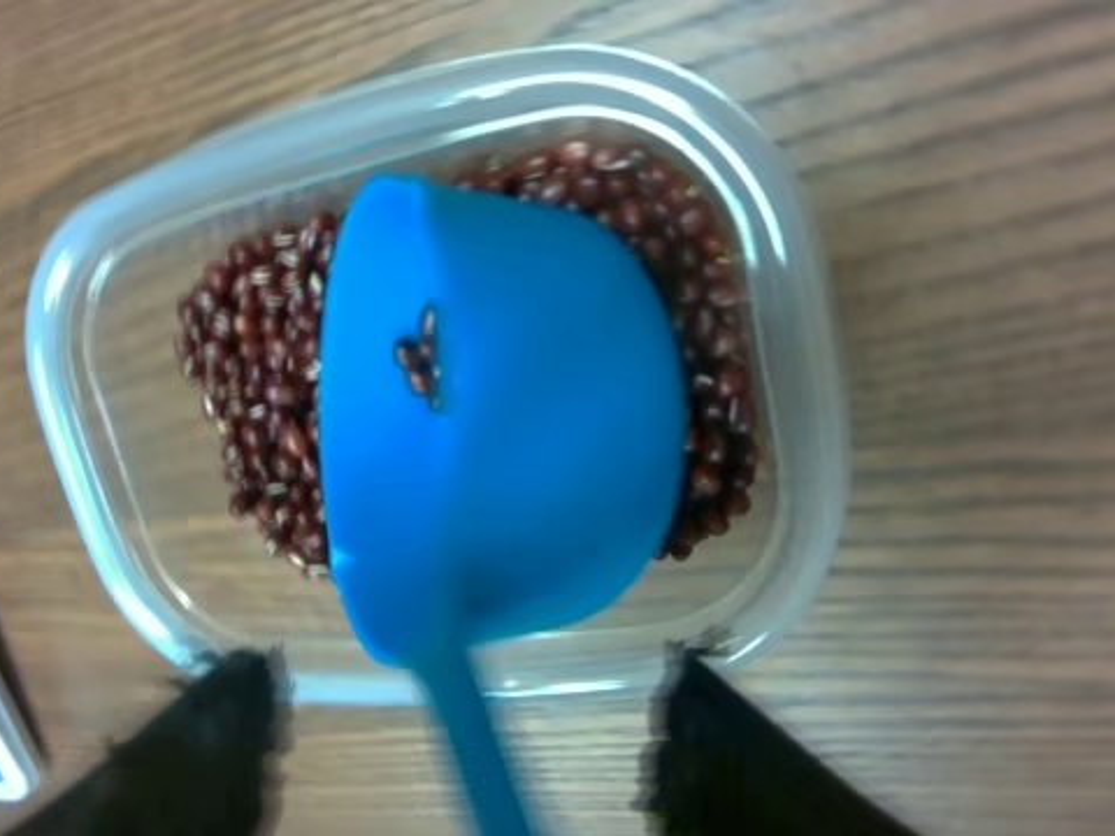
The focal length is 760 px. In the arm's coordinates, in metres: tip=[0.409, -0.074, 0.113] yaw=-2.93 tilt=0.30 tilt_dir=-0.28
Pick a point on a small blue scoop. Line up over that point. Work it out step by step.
Small blue scoop: at (502, 474)
Spot straight below the gripper: (517, 601)
Offset right in the image ≈ -0.003 m
Offset up in the image ≈ 0.021 m
Image right, in the arm's axes = (cos(yaw), sin(yaw)) = (cos(-2.93), sin(-2.93)) = (-0.978, -0.210)
Image up, in the arm's axes = (-sin(yaw), cos(yaw)) = (0.210, -0.978)
Move = offset right * image right + offset up * image up = -0.003 * (-0.978, -0.210) + 0.021 * (0.210, -0.978) = (0.007, -0.020) m
Target = tip + move = (0.409, -0.074) + (0.007, -0.020) = (0.416, -0.094) m
Length of the move = sqrt(0.007^2 + (-0.020)^2) = 0.021 m
Already lined up (within 0.02 m)? 0.021 >= 0.02, so no
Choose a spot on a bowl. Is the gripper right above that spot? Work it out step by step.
Bowl: at (91, 337)
Spot straight below the gripper: (517, 601)
Offset right in the image ≈ -0.104 m
Offset up in the image ≈ 0.030 m
Image right, in the arm's axes = (cos(yaw), sin(yaw)) = (cos(-2.93), sin(-2.93)) = (-0.978, -0.210)
Image up, in the arm's axes = (-sin(yaw), cos(yaw)) = (0.210, -0.978)
Move = offset right * image right + offset up * image up = -0.104 * (-0.978, -0.210) + 0.030 * (0.210, -0.978) = (0.108, -0.007) m
Target = tip + move = (0.409, -0.074) + (0.108, -0.007) = (0.517, -0.081) m
Length of the move = sqrt(0.108^2 + (-0.007)^2) = 0.108 m
Lined up (within 0.02 m)? 0.108 >= 0.02, so no
